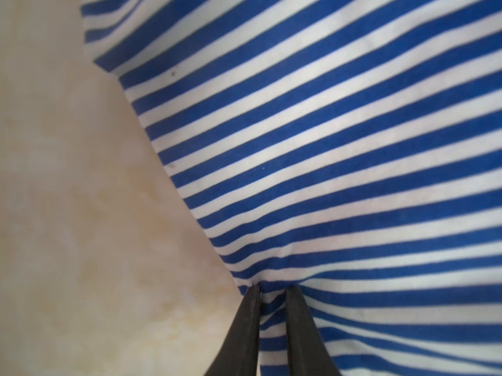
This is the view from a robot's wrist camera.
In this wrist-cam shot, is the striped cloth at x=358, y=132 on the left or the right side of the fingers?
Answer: Right
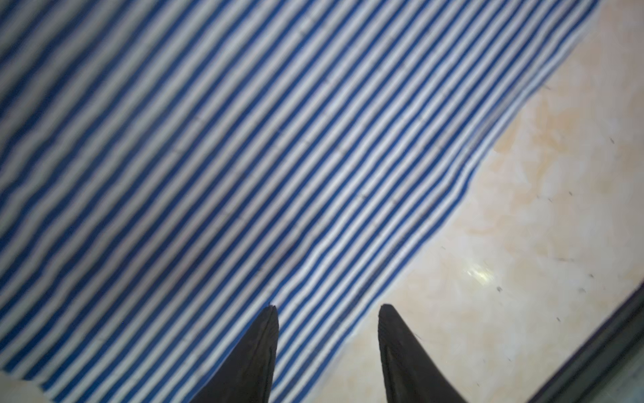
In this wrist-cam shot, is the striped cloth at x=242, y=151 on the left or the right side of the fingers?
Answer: Left
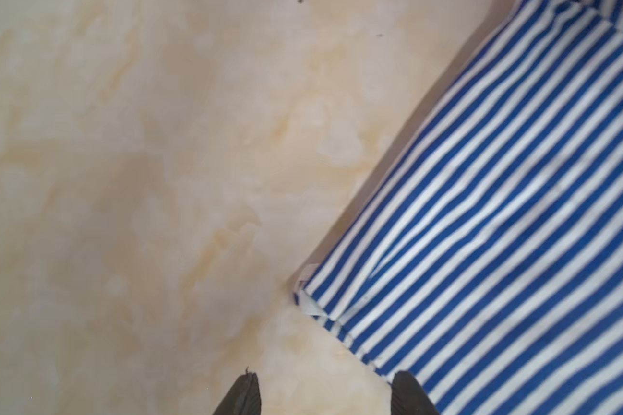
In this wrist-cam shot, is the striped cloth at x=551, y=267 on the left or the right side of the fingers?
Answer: Right
